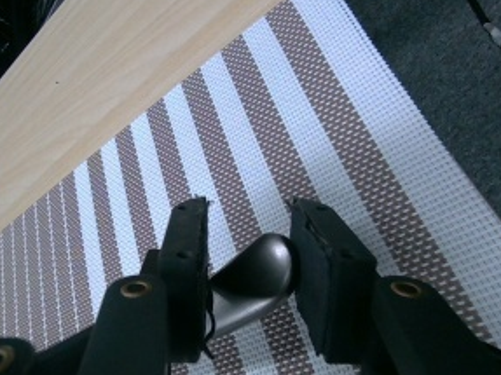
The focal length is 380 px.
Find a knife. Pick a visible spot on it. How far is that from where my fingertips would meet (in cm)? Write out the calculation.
Where the fingertips would meet: at (245, 232), depth ≈ 11.2 cm
Knife: at (252, 279), depth ≈ 9.3 cm
Ahead = object depth − fingertip depth = 9.3 − 11.2 = -1.9 cm
Right of the fingertips ≈ 0.0 cm
Down from the fingertips ≈ 1.0 cm
Total distance = √(ahead² + right² + down²) = √((-1.9)² + 0.0² + 1.0²) = 2.1 cm
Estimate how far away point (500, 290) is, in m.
0.090
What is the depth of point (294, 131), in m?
0.132
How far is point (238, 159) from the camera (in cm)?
14.3
